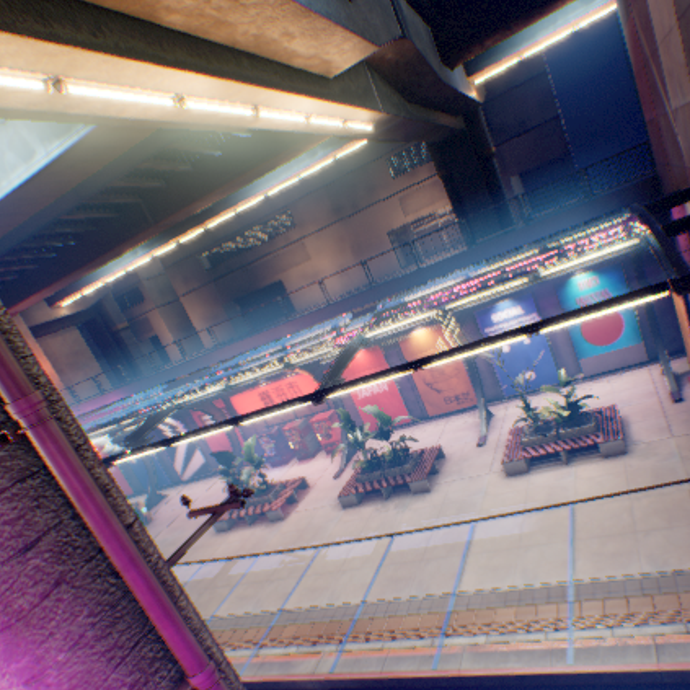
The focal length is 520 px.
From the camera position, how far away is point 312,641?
1364cm

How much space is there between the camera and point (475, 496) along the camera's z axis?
1707 cm

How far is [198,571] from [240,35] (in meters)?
18.7

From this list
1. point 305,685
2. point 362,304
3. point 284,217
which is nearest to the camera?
point 305,685

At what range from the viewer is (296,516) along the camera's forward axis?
21.9 metres

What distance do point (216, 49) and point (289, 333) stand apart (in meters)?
18.2

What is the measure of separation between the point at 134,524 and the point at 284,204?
45.7 metres

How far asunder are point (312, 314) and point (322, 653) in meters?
16.5

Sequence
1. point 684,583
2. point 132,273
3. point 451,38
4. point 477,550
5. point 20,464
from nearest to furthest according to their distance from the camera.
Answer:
point 20,464
point 684,583
point 477,550
point 451,38
point 132,273

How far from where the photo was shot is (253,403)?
1156 inches

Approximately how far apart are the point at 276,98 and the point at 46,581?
1038 cm

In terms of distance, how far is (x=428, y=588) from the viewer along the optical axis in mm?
13622

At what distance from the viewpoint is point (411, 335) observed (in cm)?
2461

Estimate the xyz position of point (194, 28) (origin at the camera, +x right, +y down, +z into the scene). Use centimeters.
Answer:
(-228, -486, 903)

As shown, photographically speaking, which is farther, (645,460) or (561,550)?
(645,460)

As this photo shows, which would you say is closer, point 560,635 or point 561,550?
point 560,635

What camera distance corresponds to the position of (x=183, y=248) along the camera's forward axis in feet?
176

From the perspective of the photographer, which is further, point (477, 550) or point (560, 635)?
point (477, 550)

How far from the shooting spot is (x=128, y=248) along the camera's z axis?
1184 inches

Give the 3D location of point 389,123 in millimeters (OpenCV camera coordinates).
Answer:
(1619, -7456, 18829)

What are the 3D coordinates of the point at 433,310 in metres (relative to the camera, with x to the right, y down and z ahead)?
(2.25, -0.78, 13.06)

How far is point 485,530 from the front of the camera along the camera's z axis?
1497 cm

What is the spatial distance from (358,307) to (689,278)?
59.3 ft
